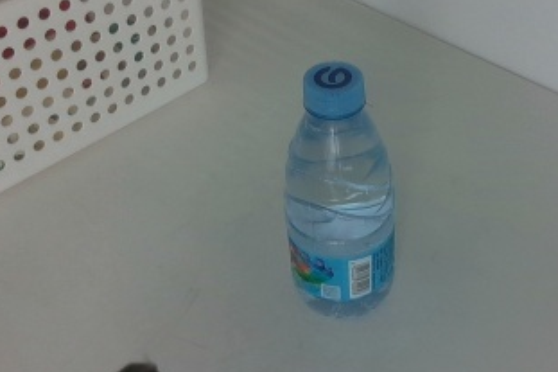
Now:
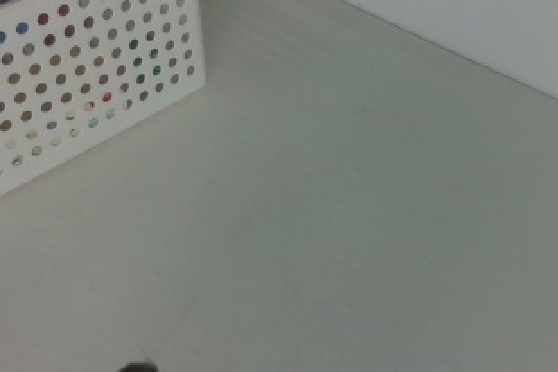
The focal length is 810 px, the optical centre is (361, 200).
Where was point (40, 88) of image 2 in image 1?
[41, 83]
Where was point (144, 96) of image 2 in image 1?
[146, 90]
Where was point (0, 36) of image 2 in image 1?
[1, 31]
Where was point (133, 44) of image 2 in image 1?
[134, 38]
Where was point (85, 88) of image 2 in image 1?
[86, 83]
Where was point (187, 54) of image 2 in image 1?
[189, 49]
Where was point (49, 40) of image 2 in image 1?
[50, 34]
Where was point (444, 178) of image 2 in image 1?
[445, 174]
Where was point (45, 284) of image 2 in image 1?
[47, 280]
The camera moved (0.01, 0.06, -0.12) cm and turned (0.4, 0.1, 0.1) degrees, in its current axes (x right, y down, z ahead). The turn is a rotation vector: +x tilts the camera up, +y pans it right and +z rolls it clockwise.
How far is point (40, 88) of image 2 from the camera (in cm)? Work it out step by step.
Match in image 1: (41, 83)
Lens distortion: small
Without the rotation = (41, 83) rotated by (-0.4, -0.1, -0.1) degrees = (39, 89)
Shift in x = 39 − 40 = -1 px, too small to triangulate
Depth ≈ 57.2 cm
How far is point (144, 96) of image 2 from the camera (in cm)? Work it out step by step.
Match in image 1: (146, 90)
Lens distortion: small
Without the rotation = (146, 90) rotated by (-0.4, -0.1, -0.1) degrees = (144, 96)
Shift in x = 144 − 144 = 0 px, too small to triangulate
Depth ≈ 65.1 cm
